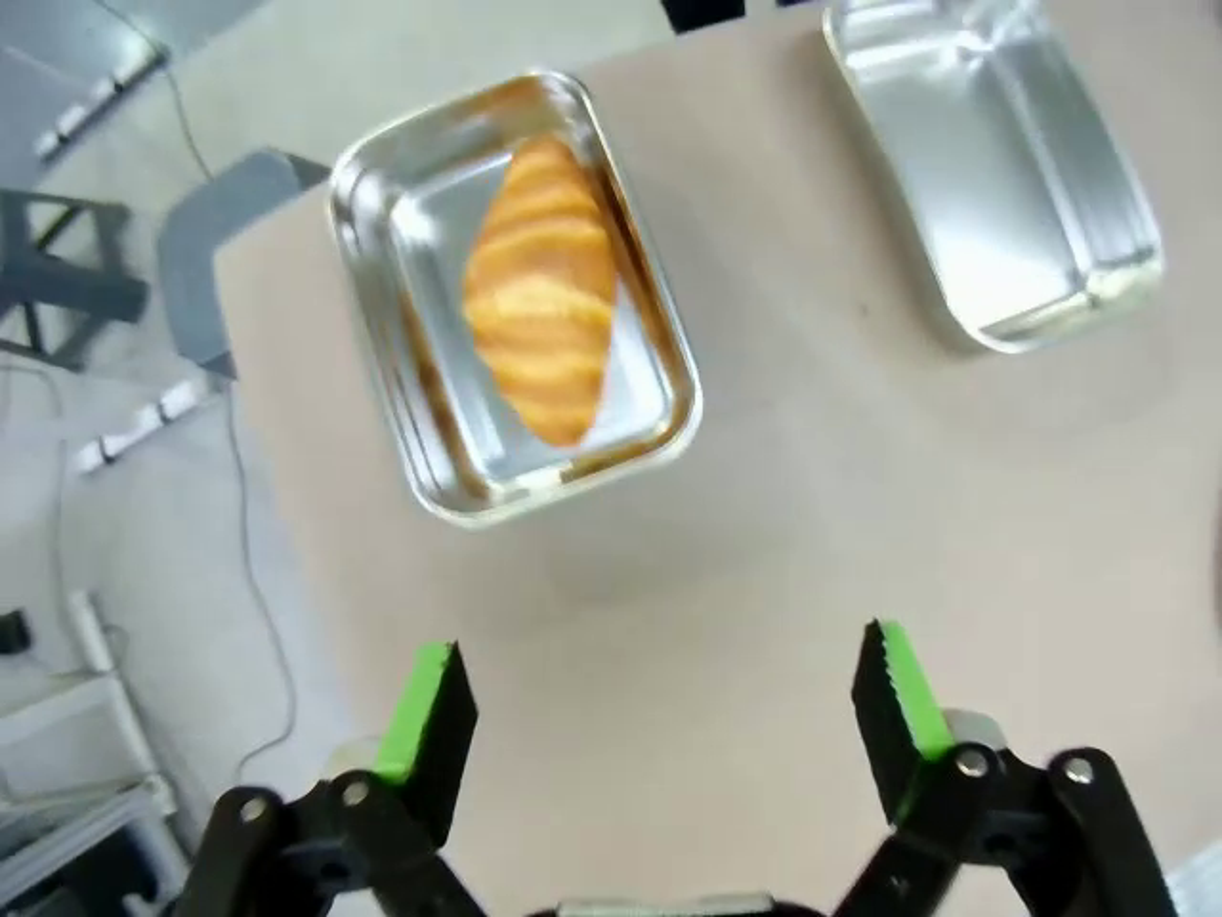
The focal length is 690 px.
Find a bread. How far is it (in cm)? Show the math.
Position in the image: (541, 268)
Edge pixels: (464, 280), (613, 299)
Size in pixels = √((613 - 464)² + (299 - 280)²) = 150 px
Real size ≈ 6.6 cm
Distance = focal length × real size / size in pixels = 690 × 6.6 / 150 = 30.4 cm
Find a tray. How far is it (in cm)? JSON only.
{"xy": [1024, 201], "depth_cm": 29.8}
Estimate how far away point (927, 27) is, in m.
0.282
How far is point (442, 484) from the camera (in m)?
0.302
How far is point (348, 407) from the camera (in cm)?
34.2
